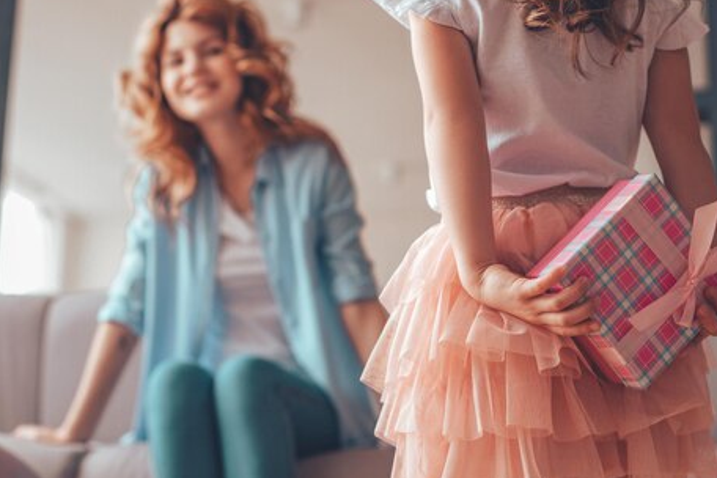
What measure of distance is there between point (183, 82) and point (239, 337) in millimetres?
480

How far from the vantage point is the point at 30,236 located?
25.0 feet

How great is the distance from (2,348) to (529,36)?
5.20 ft

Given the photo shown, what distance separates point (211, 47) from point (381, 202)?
5.14 metres

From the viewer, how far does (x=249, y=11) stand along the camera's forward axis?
204cm

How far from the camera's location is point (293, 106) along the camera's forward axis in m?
2.09

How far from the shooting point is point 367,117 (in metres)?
5.78

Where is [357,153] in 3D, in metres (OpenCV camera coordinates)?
(0.00, -0.51, 6.32)

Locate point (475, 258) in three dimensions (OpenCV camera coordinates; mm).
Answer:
(101, 17, 917)

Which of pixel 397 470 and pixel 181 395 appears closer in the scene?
pixel 397 470

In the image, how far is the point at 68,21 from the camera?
4.86m

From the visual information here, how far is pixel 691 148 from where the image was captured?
3.40 ft

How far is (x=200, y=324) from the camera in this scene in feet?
6.20

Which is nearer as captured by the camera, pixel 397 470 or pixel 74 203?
pixel 397 470

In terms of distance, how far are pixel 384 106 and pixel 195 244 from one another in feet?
12.2

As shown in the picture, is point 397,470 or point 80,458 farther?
point 80,458

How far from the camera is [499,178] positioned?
100cm

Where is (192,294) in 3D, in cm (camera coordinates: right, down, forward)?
(-30, 10, 190)

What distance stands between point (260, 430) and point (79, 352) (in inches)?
31.1

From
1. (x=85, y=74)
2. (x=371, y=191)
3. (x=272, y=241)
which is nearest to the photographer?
(x=272, y=241)

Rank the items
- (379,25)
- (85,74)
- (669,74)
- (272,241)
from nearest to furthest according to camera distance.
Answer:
(669,74) < (272,241) < (379,25) < (85,74)

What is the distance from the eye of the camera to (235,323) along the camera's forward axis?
6.29 feet

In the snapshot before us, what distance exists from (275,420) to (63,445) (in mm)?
493
